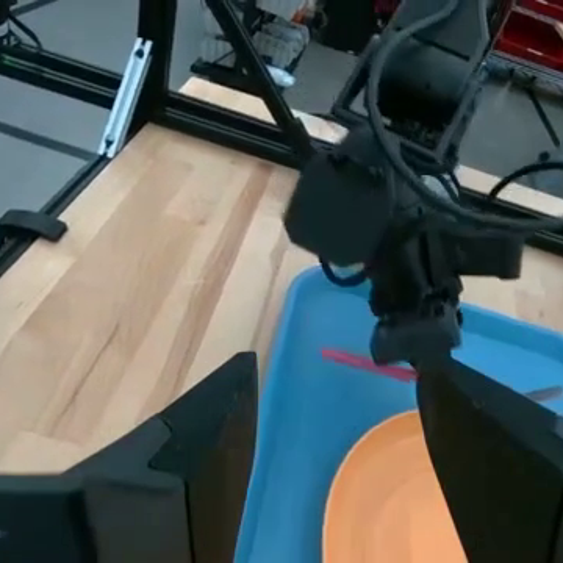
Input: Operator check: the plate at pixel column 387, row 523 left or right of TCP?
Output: right
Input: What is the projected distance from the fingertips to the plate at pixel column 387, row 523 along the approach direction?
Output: roughly 0.175 metres
